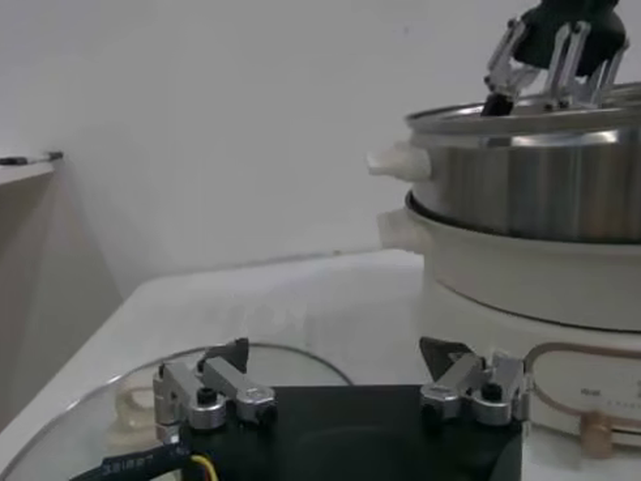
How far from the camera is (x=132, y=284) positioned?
71.3 cm

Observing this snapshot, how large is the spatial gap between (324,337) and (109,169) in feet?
1.444

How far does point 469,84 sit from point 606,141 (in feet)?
1.459

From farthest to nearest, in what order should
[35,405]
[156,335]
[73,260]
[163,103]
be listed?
1. [73,260]
2. [163,103]
3. [156,335]
4. [35,405]

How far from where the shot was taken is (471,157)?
0.278 meters

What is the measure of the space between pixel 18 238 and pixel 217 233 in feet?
1.066

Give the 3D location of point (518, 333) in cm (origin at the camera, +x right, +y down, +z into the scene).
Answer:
(13.3, 6.3, 28.9)

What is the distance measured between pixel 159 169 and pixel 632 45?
712 mm

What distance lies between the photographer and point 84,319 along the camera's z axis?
729 millimetres

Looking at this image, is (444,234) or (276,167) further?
(276,167)

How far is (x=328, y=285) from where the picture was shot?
594 millimetres

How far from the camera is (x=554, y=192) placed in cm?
24.5

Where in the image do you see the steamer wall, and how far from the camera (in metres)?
[584, 170], 0.232 metres

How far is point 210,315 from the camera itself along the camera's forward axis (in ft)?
1.791

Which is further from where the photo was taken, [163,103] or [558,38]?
[163,103]

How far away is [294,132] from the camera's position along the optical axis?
2.114 ft

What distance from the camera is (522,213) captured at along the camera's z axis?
26.1 centimetres

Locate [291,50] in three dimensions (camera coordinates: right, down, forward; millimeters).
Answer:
(-41, -269, 609)
